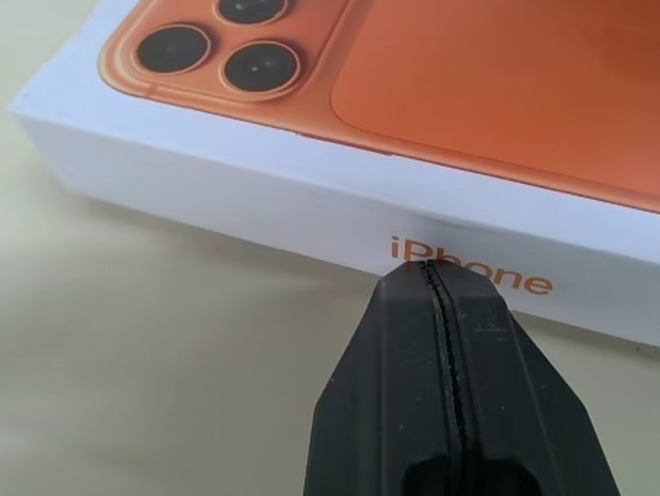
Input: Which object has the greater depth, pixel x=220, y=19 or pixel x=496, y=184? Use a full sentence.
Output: Seen from the camera, of pixel x=220, y=19 and pixel x=496, y=184 the further one is pixel x=220, y=19.
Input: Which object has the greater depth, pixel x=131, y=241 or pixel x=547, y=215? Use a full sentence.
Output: Seen from the camera, of pixel x=131, y=241 and pixel x=547, y=215 the further one is pixel x=131, y=241.
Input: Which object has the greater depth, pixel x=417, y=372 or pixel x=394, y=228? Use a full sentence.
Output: Seen from the camera, of pixel x=417, y=372 and pixel x=394, y=228 the further one is pixel x=394, y=228.
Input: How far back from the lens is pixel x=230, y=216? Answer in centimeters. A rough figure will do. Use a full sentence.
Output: From the viewpoint of this photo, pixel x=230, y=216 is 11 cm away.
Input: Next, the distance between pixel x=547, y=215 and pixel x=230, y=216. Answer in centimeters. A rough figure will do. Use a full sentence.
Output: Pixel x=547, y=215 and pixel x=230, y=216 sit about 6 cm from each other.
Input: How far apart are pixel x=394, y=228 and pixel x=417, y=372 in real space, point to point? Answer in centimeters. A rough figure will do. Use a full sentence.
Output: A string stretched from pixel x=394, y=228 to pixel x=417, y=372 would measure 3 cm.
